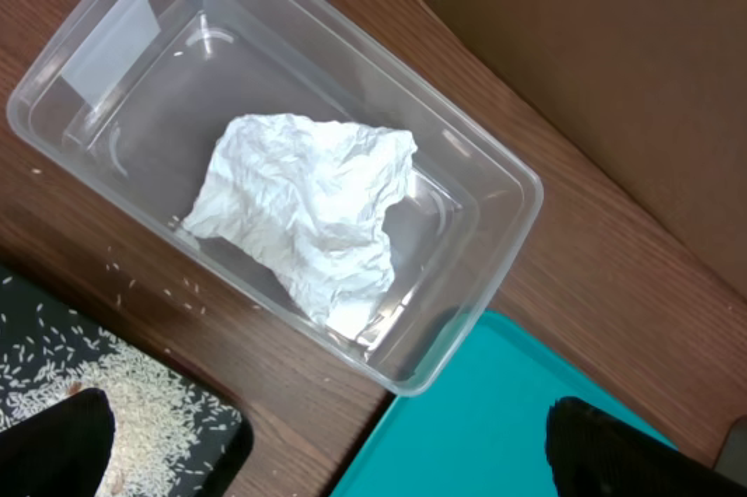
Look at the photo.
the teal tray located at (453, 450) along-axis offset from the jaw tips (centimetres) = 22.3
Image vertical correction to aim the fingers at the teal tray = down
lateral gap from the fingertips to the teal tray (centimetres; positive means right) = +10.9
